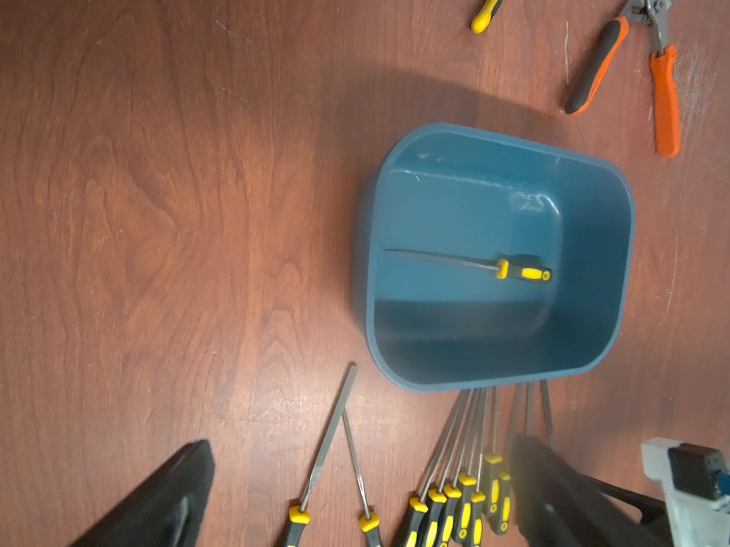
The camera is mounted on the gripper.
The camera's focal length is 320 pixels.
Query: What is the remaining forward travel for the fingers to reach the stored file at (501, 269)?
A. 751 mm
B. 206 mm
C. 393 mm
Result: B
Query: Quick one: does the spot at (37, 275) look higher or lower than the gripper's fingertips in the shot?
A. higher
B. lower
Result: A
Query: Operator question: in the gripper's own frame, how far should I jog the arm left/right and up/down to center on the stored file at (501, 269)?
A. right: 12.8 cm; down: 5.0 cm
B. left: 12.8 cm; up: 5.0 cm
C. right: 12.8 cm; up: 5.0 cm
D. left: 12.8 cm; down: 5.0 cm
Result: A
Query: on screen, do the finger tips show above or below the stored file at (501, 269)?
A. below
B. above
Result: A
